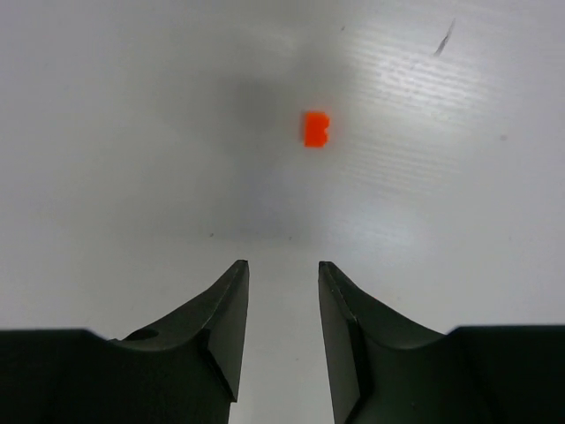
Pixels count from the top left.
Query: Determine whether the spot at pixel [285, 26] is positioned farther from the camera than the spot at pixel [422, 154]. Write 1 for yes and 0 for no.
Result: 0
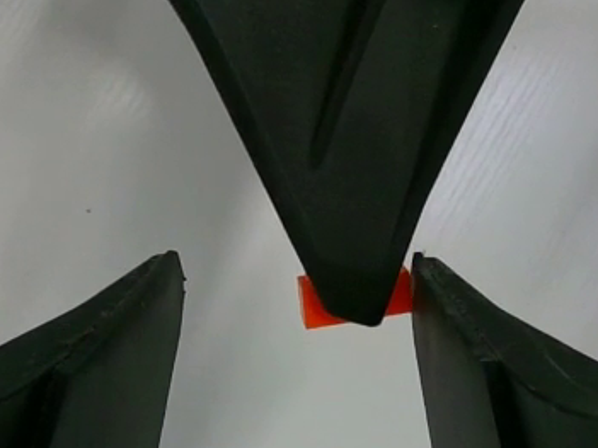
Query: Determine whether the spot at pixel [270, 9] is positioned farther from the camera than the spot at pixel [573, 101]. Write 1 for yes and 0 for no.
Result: 0
